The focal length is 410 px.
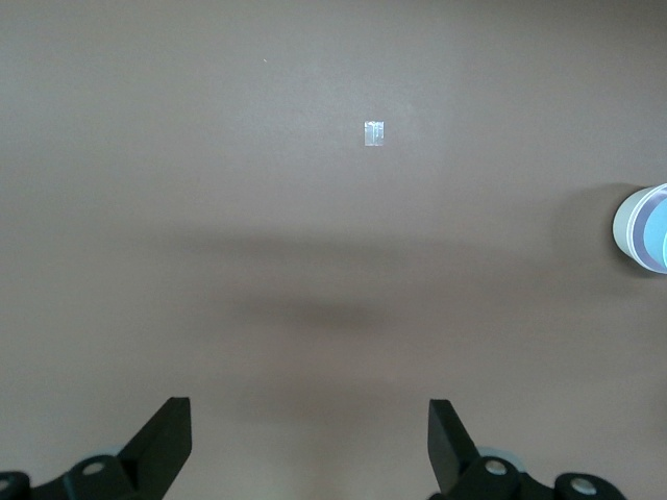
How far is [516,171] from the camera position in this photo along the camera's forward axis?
0.53 m

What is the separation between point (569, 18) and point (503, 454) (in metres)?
0.62

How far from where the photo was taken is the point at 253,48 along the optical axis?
1.611 ft

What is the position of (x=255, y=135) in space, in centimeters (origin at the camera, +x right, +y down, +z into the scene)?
(-10.3, -15.1, 51.4)

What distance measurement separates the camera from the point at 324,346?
0.58 meters

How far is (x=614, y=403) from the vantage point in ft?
2.00

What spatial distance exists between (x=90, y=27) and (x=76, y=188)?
196mm

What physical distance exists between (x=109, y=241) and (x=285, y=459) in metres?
0.41

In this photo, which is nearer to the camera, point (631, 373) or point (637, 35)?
point (637, 35)

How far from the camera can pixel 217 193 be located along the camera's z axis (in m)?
0.53

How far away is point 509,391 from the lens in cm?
60.0

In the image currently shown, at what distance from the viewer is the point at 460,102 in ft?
1.67

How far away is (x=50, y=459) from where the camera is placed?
2.015 ft

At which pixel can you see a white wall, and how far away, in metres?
[628,224], 0.513 metres

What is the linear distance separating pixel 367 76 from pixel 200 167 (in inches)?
9.49

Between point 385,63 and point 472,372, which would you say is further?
point 472,372

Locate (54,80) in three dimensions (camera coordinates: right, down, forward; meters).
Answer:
(-0.348, -0.215, 0.494)
